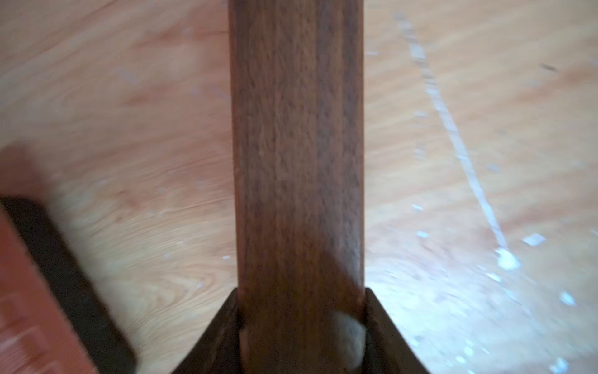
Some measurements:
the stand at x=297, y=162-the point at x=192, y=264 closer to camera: stand at x=297, y=162
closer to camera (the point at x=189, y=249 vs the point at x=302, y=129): point at x=302, y=129
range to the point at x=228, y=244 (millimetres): 170
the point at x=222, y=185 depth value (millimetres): 168
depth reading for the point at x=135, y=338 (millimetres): 185
